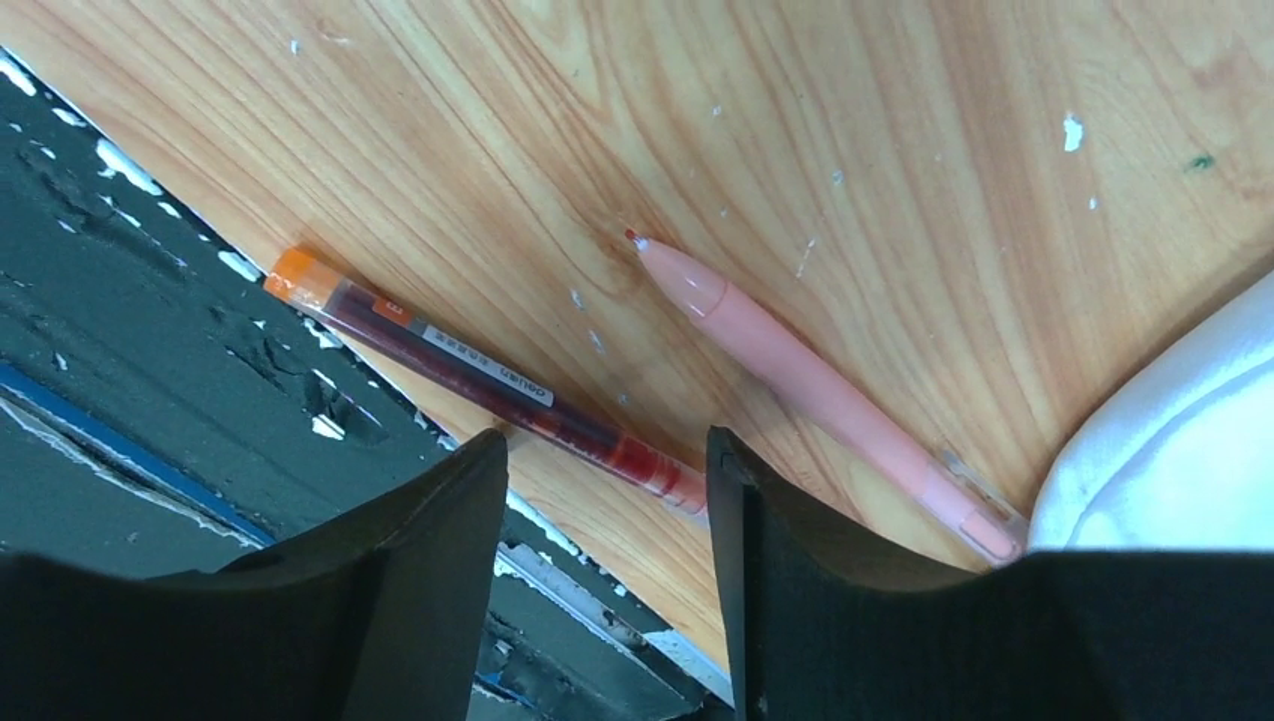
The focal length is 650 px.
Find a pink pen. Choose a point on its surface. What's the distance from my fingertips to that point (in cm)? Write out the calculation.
Where the fingertips would meet: pixel (605, 442), depth ≈ 14.9 cm
Pink pen: pixel (718, 307), depth ≈ 12.0 cm
Forward = object depth - fingertip depth = 12.0 - 14.9 = -2.9 cm
Right of the fingertips ≈ 2.2 cm
Down from the fingertips ≈ -2.9 cm
Total distance = √(forward² + right² + down²) = √((-2.9)² + 2.2² + (-2.9)²) = 4.7 cm
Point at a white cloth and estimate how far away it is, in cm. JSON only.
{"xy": [1160, 476], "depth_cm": 13.8}
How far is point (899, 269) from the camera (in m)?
0.126
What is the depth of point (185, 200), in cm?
11.5
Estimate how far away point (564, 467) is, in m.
0.157
